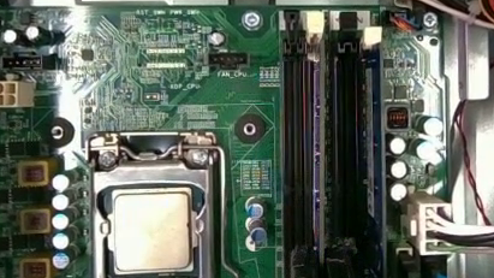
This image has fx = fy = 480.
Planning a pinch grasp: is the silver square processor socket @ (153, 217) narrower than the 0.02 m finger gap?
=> No
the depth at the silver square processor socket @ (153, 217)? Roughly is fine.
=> 0.18 m
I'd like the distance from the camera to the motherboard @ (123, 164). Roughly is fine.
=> 0.18 m
